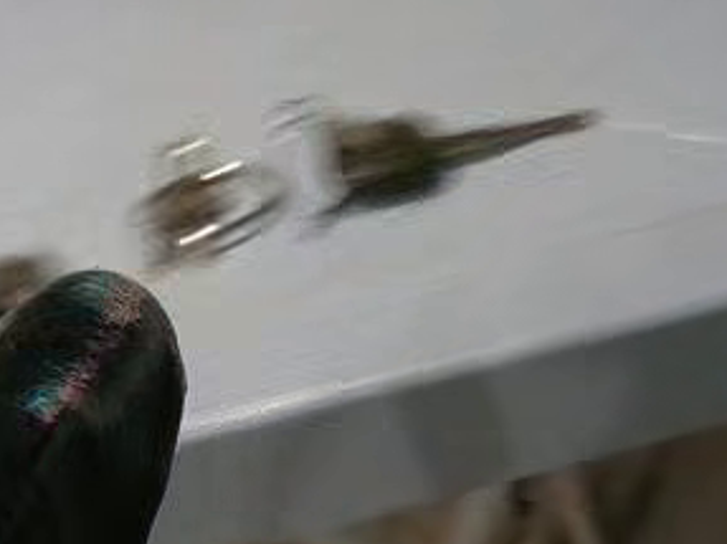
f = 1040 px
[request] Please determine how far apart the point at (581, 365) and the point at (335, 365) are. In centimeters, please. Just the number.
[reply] 5.8
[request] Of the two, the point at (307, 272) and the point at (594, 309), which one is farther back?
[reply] point at (307, 272)
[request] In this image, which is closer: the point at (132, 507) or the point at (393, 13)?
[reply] point at (132, 507)
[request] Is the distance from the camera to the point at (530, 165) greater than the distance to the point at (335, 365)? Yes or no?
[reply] yes
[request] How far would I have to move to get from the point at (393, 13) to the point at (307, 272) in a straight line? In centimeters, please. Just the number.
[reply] 16.1
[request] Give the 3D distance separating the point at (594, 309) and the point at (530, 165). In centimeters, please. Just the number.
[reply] 6.7
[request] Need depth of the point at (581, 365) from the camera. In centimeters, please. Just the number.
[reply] 23.5
